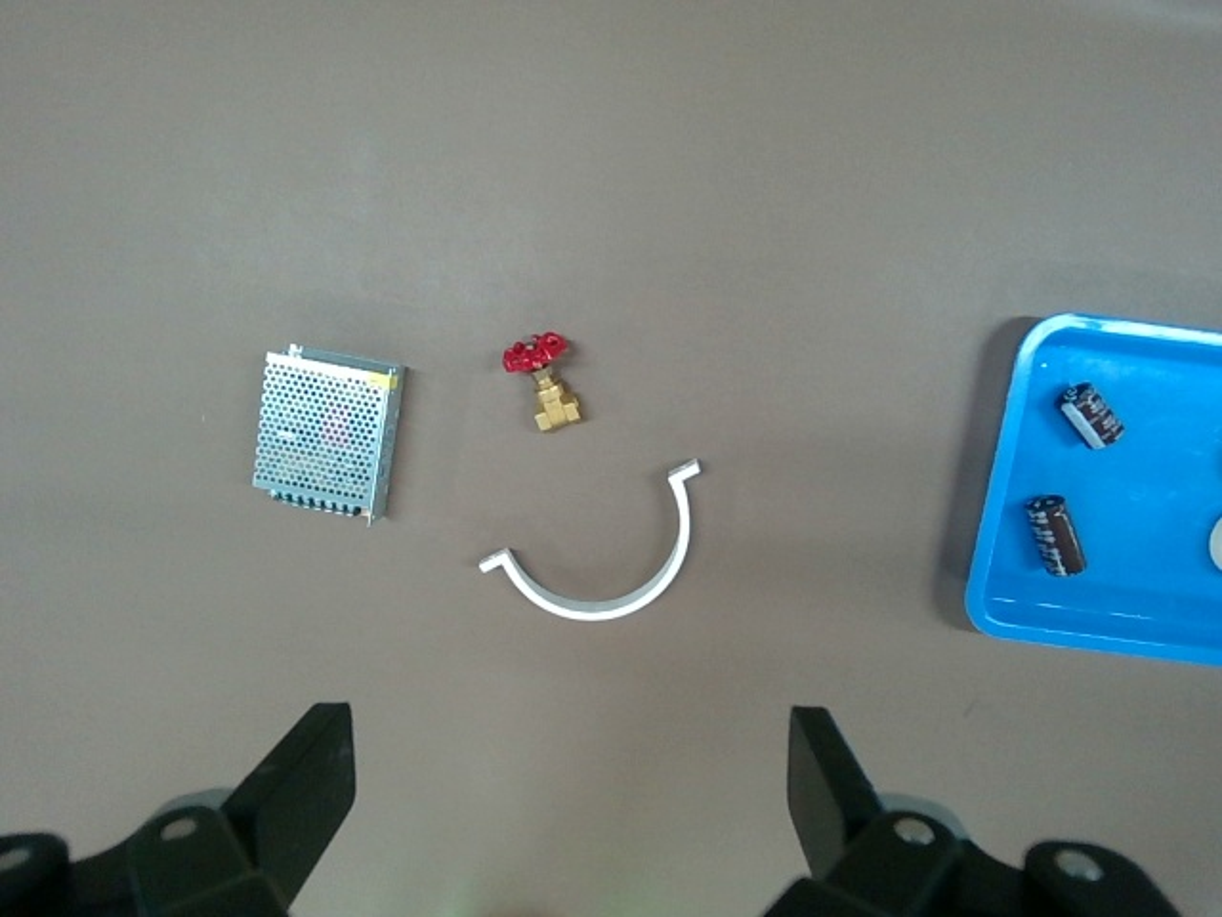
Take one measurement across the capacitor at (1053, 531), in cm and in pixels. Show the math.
Physical size ≈ 6.6 cm
Endpoints: (1043, 497), (1068, 575)
Apparent size = √((1068 − 1043)² + (575 − 497)²) = 82 px
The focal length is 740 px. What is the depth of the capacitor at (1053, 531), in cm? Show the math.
Distance = focal length × physical size ÷ apparent size = 740 × 6.6 ÷ 82 = 59.6 cm
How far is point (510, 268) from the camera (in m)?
0.594
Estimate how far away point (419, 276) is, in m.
0.597
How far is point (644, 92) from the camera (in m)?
0.569
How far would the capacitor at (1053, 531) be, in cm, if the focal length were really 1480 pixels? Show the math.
Distance = focal length × physical size ÷ apparent size = 1480 × 6.6 ÷ 82 = 119.1 cm
